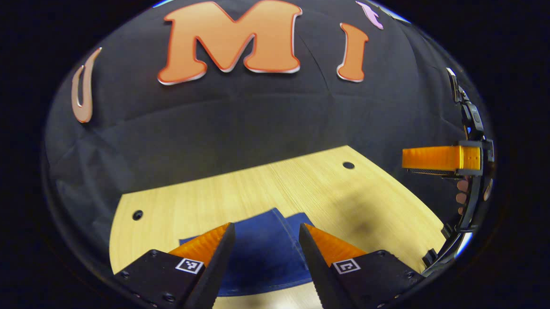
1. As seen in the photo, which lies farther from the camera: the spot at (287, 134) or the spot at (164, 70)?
The spot at (287, 134).
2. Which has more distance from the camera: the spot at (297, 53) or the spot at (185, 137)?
The spot at (185, 137) is the more distant one.
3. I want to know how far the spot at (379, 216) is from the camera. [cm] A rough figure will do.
Somewhere near 36 cm.
